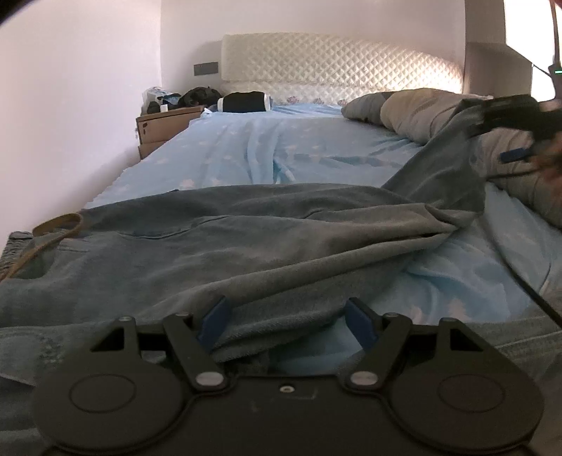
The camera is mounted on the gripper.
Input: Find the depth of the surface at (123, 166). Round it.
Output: Somewhere near 115 centimeters.
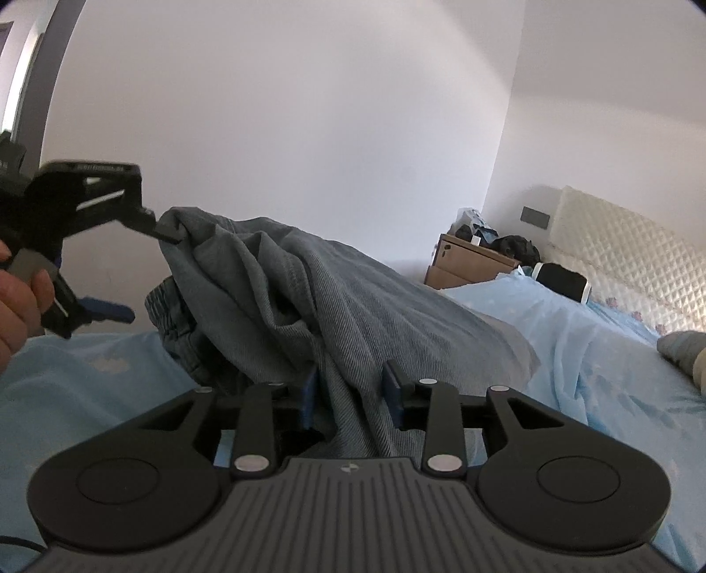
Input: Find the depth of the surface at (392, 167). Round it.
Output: Somewhere near 114 centimeters.
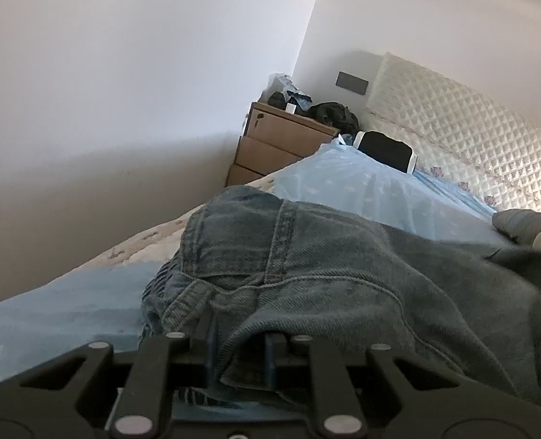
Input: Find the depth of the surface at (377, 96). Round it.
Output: Somewhere near 165 centimeters.
